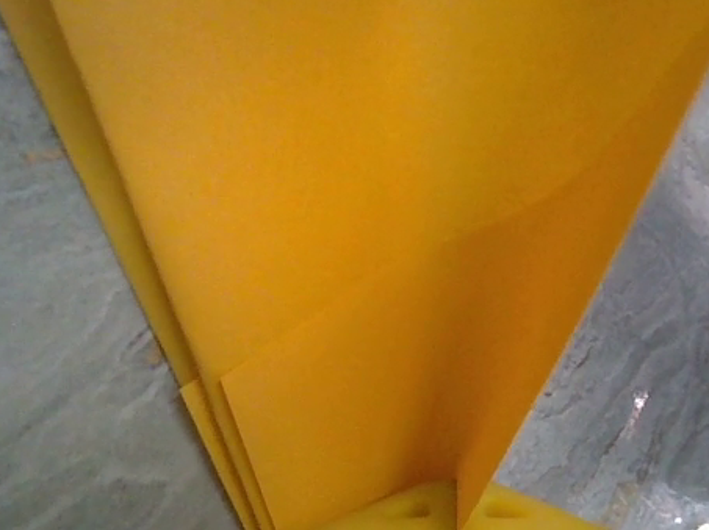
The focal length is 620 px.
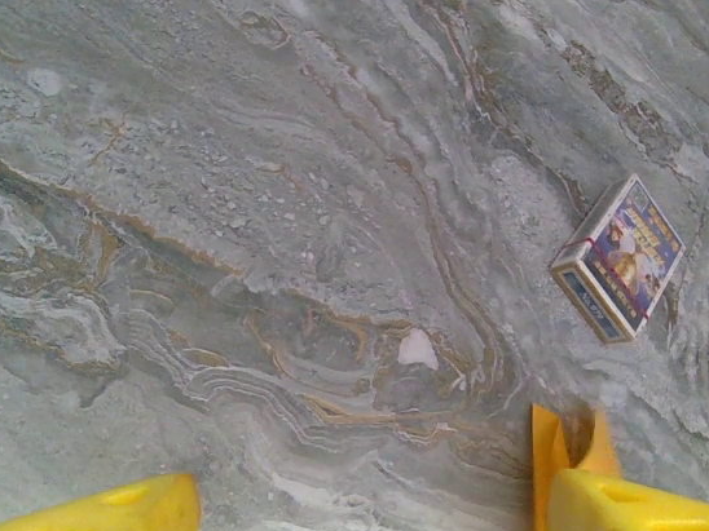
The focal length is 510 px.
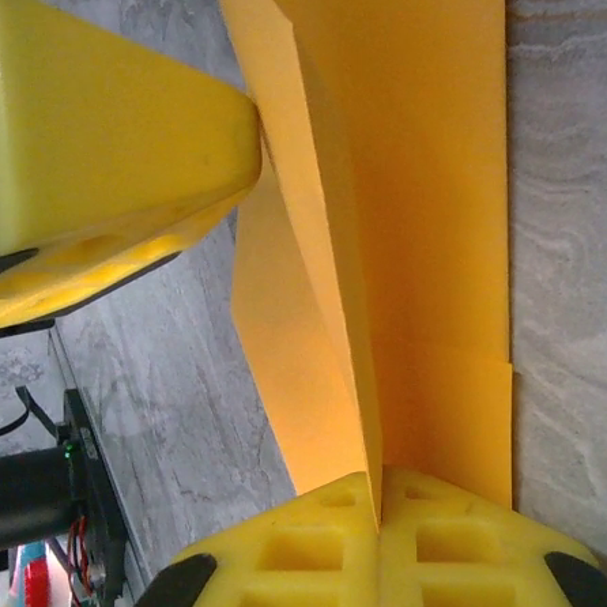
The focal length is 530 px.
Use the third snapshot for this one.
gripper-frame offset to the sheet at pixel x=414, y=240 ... Right by 0.6 centimetres, up by 4.2 centimetres, forward by 1.5 centimetres.
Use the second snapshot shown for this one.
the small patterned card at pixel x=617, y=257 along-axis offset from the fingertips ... 20.0 centimetres.
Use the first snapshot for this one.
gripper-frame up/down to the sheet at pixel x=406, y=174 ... Up by 4.8 centimetres.
